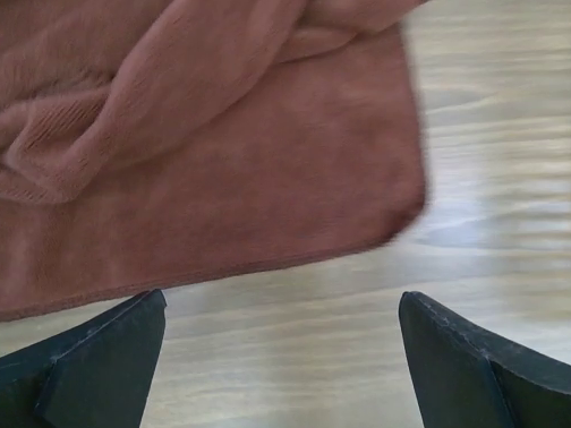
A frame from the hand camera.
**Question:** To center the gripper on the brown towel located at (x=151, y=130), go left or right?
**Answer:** Left.

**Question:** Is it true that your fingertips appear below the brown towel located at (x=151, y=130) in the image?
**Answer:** Yes.

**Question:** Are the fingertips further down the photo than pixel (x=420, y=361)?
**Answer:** No.

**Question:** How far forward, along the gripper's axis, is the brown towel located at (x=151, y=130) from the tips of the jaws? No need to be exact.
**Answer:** Around 3 inches.

